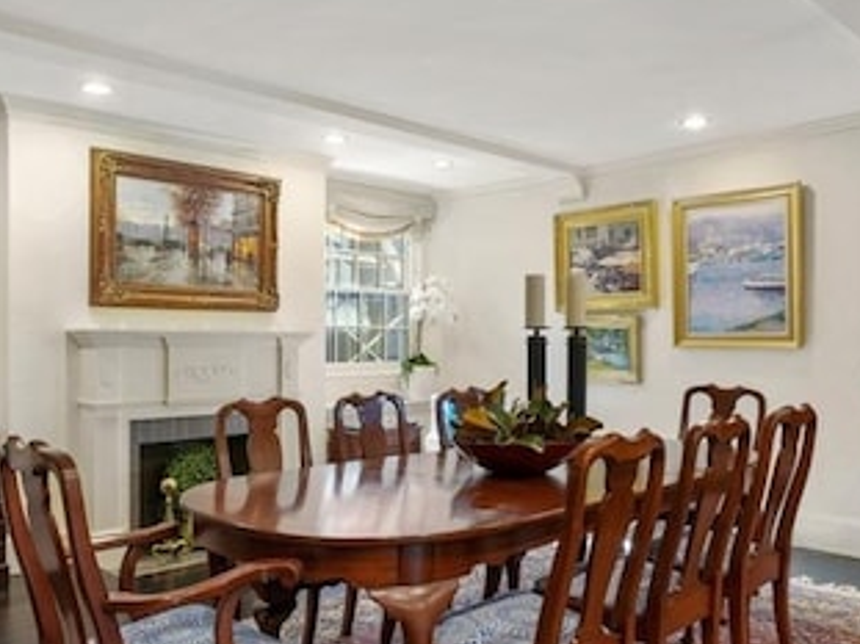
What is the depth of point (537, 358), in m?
3.096
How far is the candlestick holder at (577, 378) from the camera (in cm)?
312.1
